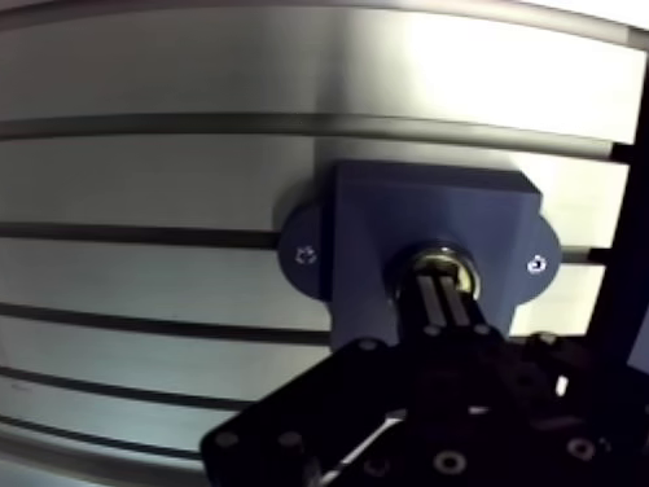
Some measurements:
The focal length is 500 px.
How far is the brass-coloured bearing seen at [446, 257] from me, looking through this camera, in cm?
17.3 cm, roughly.
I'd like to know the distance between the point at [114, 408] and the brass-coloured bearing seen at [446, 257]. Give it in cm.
21.1 cm or so.
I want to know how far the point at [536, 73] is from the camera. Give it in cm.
Close to 16.9 cm.
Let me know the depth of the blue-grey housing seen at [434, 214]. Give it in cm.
17.2 cm, roughly.
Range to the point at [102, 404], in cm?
Somewhere near 26.2 cm.
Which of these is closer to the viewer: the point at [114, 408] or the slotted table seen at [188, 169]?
The slotted table seen at [188, 169], I think.
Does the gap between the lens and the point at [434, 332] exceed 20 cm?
no
